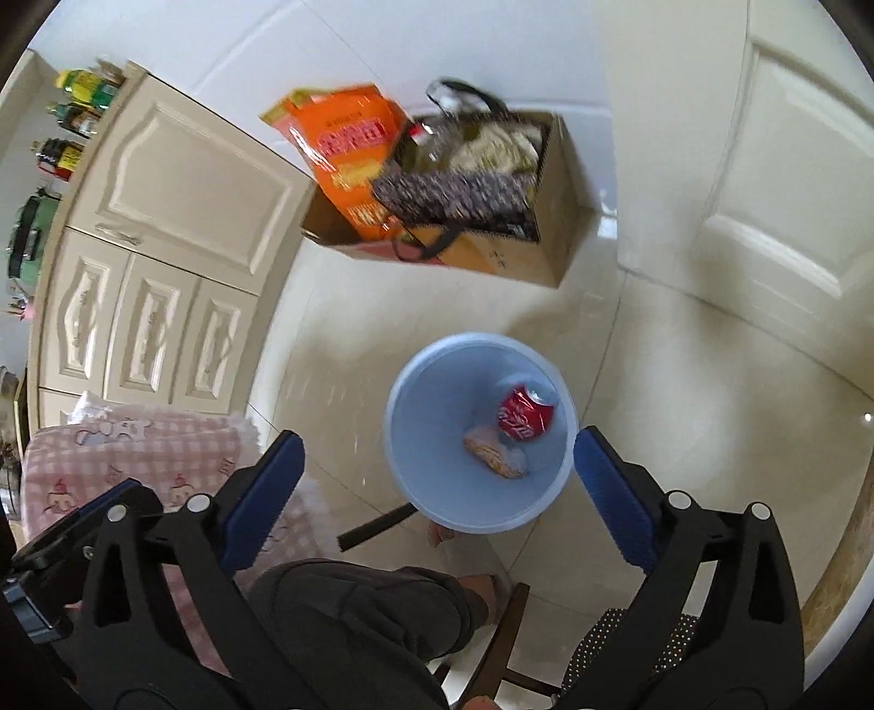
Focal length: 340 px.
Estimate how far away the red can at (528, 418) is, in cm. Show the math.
True size ≈ 9.5 cm
Opposite edges: (502, 401), (546, 431)
Size in pixels = √((546 − 502)² + (431 − 401)²) = 53 px
Distance from the camera = focal length × true size / size in pixels = 340 × 9.5 / 53 = 60.9 cm
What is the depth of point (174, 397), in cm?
75.3
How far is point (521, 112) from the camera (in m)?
0.42
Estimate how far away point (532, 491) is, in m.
0.44
